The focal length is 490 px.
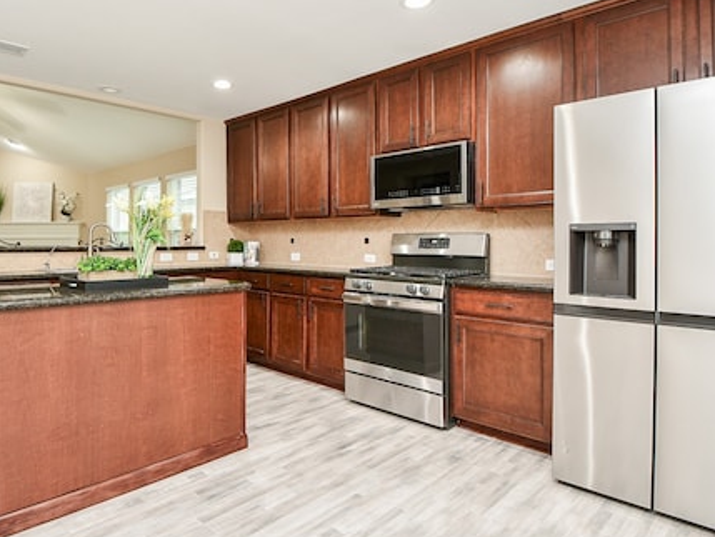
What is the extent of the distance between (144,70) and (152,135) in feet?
10.6

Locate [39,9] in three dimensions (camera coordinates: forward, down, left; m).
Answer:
(2.49, -1.48, 1.81)

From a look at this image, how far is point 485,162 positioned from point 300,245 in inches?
89.0

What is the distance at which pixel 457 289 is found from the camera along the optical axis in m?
3.23

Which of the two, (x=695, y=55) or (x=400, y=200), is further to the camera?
(x=400, y=200)

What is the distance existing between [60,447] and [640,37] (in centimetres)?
348

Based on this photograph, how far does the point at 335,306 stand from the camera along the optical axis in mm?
3933

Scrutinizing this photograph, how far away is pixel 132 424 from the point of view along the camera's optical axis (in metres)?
2.25

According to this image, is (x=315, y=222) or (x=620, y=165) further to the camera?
(x=315, y=222)

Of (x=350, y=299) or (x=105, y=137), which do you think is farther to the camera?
(x=105, y=137)

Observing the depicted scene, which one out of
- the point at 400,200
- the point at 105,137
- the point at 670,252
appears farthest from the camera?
the point at 105,137

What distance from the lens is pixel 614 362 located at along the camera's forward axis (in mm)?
2462

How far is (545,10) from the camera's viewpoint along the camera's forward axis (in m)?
2.90

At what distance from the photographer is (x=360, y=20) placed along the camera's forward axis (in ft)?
9.48

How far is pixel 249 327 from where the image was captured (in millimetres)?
4707

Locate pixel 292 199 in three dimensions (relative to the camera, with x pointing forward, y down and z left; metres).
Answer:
(4.54, -0.66, 0.63)

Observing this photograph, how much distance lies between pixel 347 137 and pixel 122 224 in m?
6.58

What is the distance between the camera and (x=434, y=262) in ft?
12.9

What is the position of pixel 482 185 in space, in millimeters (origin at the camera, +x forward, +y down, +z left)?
(3322, -547, -795)

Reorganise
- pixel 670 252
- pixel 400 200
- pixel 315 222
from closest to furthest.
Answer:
pixel 670 252
pixel 400 200
pixel 315 222

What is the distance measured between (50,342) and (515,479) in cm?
233

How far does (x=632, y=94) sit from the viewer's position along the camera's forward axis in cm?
235

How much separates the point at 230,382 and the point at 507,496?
1.48 m
